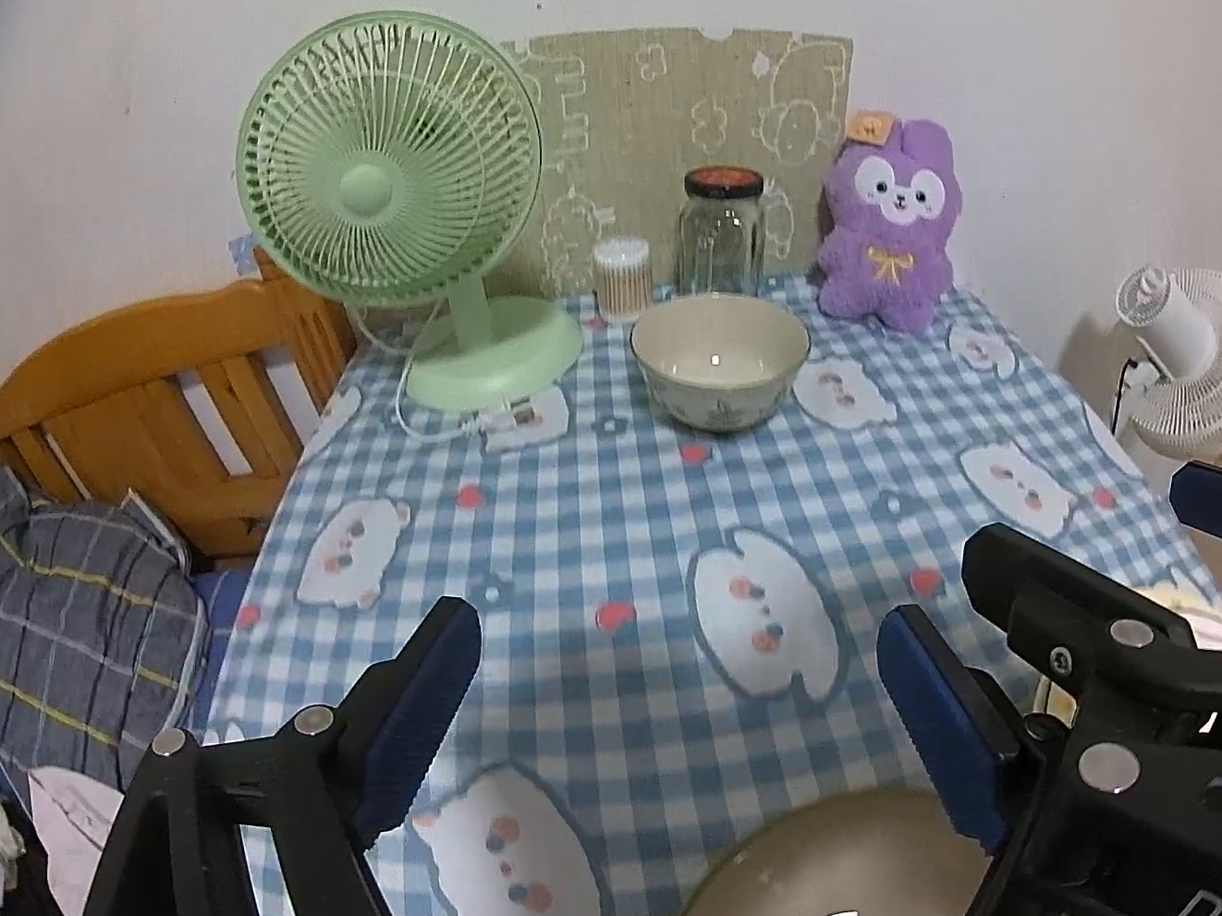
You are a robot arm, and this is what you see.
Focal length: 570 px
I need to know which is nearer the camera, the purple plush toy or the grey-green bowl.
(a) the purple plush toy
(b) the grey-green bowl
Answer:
b
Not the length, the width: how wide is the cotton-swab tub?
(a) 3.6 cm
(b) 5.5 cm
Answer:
b
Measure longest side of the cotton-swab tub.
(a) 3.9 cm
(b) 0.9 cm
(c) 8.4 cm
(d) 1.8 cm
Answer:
c
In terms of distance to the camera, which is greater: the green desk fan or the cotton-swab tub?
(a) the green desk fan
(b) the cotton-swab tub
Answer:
b
